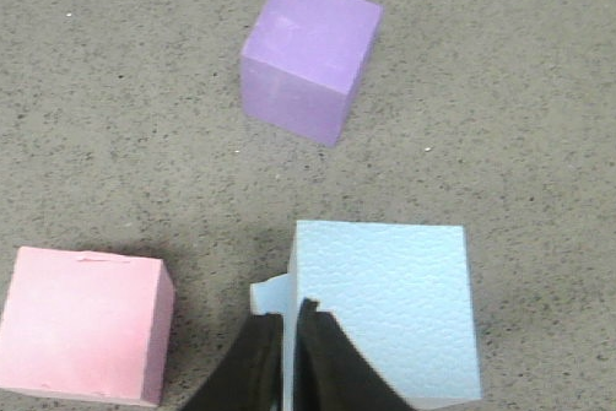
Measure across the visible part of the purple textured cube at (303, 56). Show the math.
Real size ~ 6.1 cm
Opposite edges: (249, 37), (360, 78)
Size in pixels = sqrt((360 - 249)**2 + (78 - 37)**2) = 118 px
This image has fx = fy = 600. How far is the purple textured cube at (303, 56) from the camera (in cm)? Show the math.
Distance = focal length * real size / size in pixels = 600 * 6.1 / 118 = 31.0 cm
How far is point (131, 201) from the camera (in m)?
0.340
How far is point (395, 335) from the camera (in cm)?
20.1
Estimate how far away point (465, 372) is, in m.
0.198
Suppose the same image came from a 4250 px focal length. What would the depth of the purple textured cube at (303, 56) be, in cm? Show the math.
Distance = focal length * real size / size in pixels = 4250 * 6.1 / 118 = 219.7 cm
